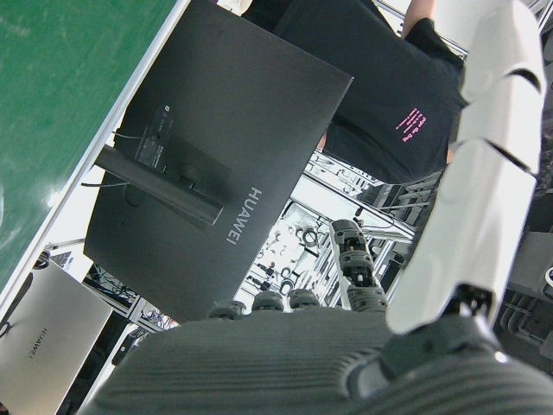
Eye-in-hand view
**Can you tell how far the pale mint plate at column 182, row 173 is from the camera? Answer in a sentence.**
I can't spot any pale mint plate.

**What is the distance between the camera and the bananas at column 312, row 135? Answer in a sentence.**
This photo doesn't show any bananas.

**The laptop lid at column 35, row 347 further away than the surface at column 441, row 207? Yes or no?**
yes

